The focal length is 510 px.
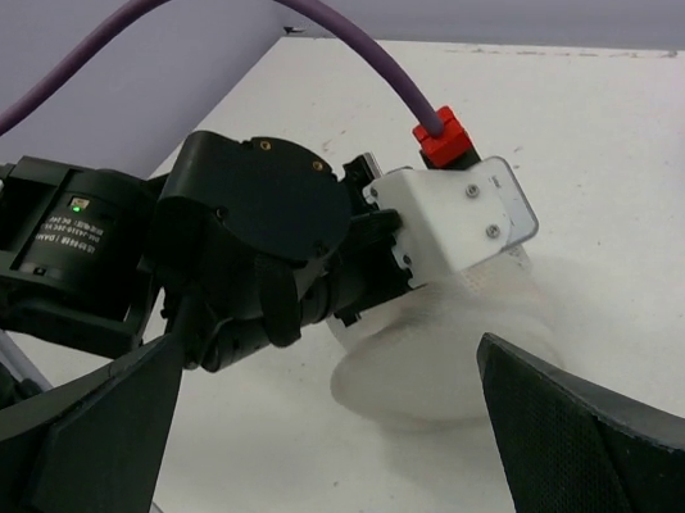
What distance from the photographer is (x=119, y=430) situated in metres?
0.10

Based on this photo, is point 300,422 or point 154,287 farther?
point 300,422

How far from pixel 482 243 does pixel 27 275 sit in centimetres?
18.9

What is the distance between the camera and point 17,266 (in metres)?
0.20

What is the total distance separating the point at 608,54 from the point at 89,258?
2.045ft

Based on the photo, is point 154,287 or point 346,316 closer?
point 154,287

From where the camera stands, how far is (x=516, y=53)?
668 millimetres

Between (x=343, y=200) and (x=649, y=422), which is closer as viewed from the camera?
(x=649, y=422)

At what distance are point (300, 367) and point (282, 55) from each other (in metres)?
0.63

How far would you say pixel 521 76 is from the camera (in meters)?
0.64

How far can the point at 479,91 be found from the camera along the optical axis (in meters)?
0.65

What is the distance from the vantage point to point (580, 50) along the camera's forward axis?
625mm

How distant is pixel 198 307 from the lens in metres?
0.21

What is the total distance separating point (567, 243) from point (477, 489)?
0.775 feet

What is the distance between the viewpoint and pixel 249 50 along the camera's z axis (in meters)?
0.97

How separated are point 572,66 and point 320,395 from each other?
48.7 centimetres

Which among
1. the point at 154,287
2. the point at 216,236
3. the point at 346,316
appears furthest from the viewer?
the point at 346,316

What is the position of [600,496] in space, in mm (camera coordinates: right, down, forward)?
(42, 39, 81)

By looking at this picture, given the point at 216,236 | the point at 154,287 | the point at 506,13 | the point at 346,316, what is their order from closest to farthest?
the point at 216,236 → the point at 154,287 → the point at 346,316 → the point at 506,13

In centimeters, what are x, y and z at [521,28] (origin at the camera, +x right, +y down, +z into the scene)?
(24.5, -31.2, 70.0)

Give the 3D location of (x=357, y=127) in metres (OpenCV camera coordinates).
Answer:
(0.020, -0.177, 0.700)

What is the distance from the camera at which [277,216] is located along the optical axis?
7.08 inches

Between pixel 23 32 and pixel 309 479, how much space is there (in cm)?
69.5
